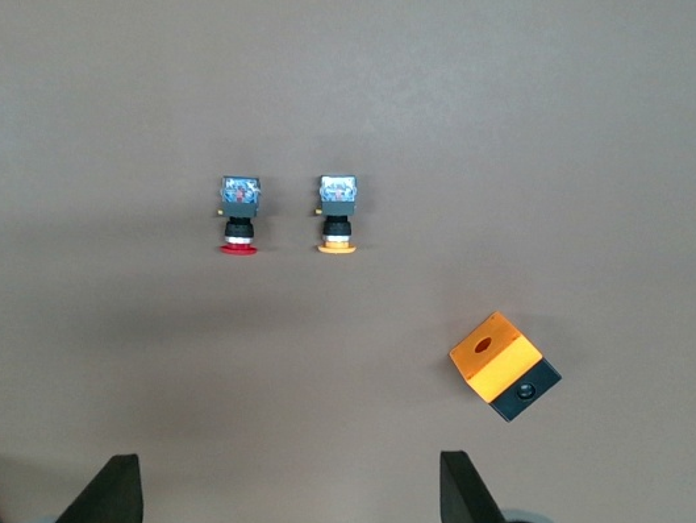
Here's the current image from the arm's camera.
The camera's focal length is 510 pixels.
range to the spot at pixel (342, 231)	51.2 cm
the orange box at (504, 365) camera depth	49.9 cm
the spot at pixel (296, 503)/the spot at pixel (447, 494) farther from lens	The spot at pixel (296, 503)
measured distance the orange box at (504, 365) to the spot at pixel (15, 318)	51.9 cm
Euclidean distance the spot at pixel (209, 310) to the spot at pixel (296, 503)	26.5 cm
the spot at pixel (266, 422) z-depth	58.1 cm
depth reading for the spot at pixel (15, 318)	53.5 cm
